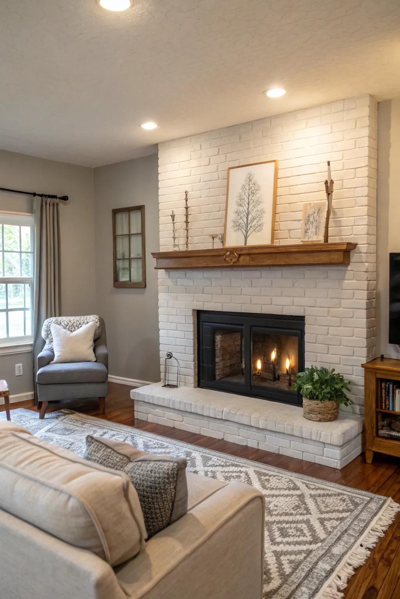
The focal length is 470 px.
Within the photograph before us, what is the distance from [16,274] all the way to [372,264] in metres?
3.57

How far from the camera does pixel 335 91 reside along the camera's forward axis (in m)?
3.32

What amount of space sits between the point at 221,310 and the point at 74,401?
6.37 ft

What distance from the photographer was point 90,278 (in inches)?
228

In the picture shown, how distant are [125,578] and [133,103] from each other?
10.5 feet

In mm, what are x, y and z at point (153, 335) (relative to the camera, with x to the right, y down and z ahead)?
(-514, 397, 5254)

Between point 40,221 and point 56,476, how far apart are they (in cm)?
430

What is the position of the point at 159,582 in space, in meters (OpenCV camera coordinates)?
(-0.10, 0.69, 1.15)

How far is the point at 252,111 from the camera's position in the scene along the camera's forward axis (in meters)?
3.72

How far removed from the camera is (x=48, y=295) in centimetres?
516

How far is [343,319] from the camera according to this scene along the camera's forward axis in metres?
3.52

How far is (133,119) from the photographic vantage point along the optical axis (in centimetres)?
388

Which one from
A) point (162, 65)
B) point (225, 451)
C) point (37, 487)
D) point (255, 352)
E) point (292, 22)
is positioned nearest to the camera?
point (37, 487)

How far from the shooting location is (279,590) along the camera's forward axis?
1957mm

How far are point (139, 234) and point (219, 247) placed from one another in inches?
57.9

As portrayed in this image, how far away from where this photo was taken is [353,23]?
94.7 inches

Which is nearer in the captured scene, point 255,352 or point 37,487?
point 37,487

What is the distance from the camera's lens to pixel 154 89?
128 inches

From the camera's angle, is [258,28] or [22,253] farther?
[22,253]

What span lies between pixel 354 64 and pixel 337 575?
9.12 ft

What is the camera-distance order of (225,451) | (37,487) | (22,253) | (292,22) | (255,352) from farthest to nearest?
(22,253) → (255,352) → (225,451) → (292,22) → (37,487)

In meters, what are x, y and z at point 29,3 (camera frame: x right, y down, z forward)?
(-0.79, -1.37, 2.20)
